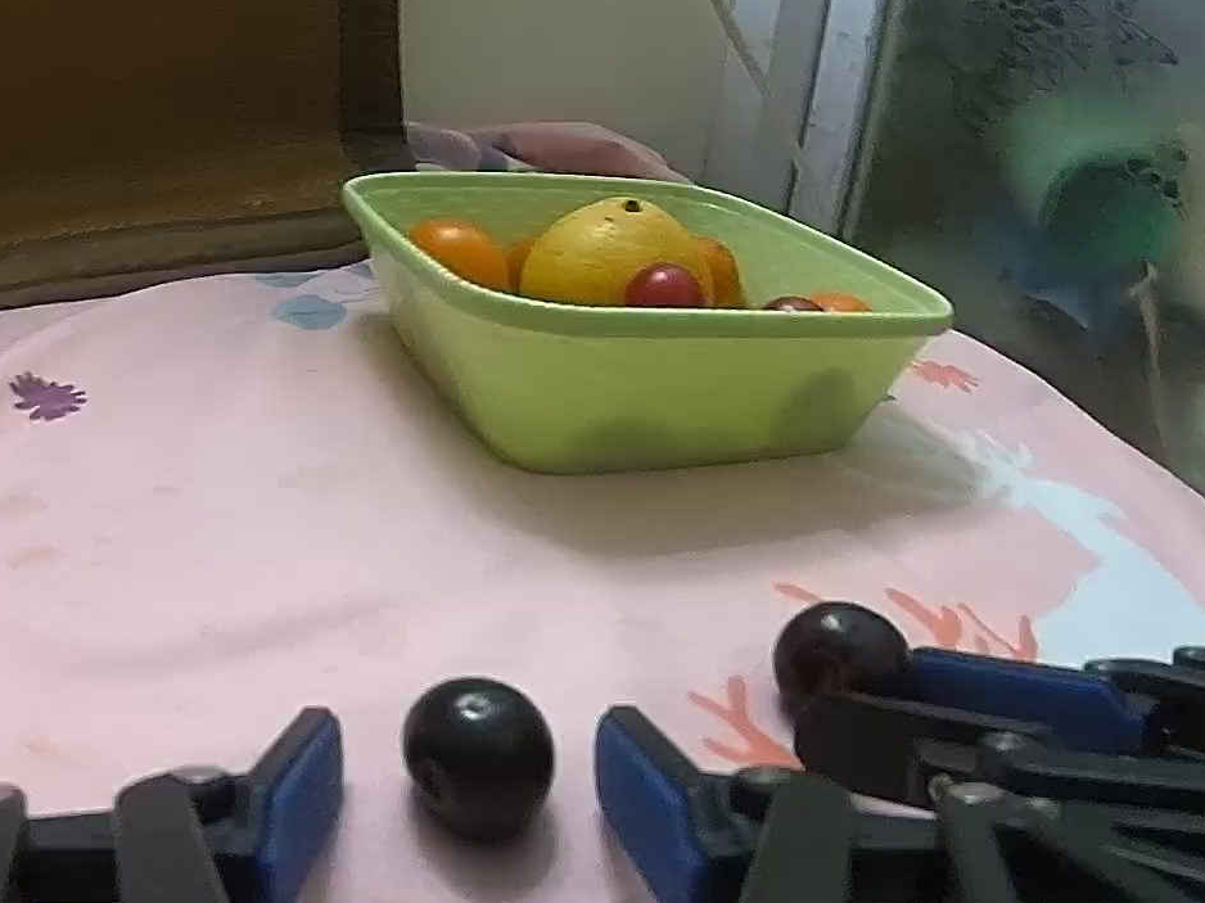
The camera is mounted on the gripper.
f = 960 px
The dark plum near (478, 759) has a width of 2.4 cm.
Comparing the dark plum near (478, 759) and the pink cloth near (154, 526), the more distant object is the pink cloth.
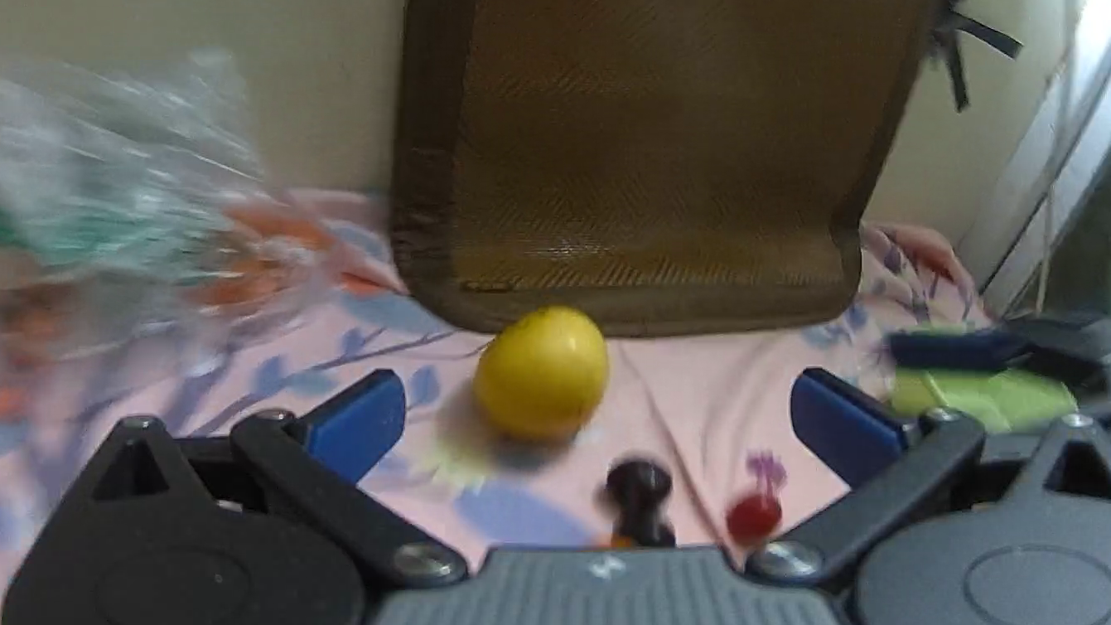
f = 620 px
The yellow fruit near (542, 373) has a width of 7.2 cm.
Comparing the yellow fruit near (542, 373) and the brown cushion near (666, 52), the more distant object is the brown cushion.
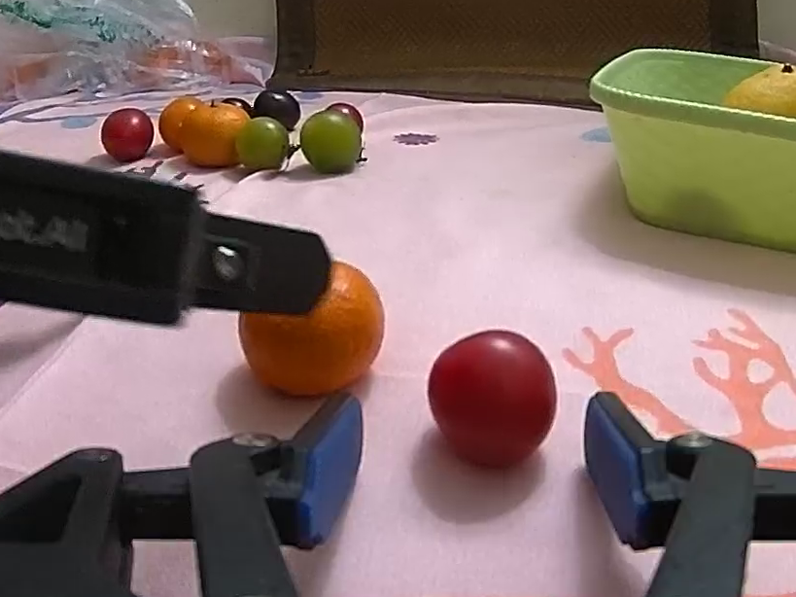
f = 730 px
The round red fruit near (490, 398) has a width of 2.8 cm.
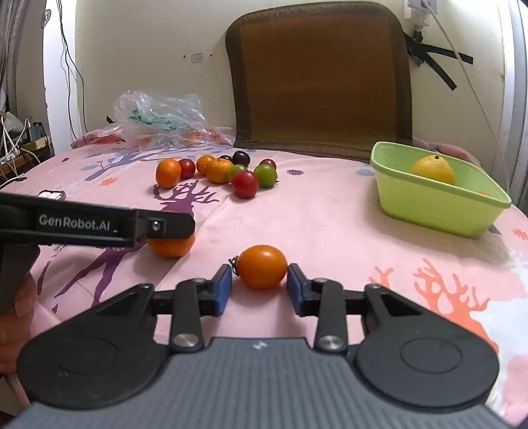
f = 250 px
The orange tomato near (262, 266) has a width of 2.9 cm.
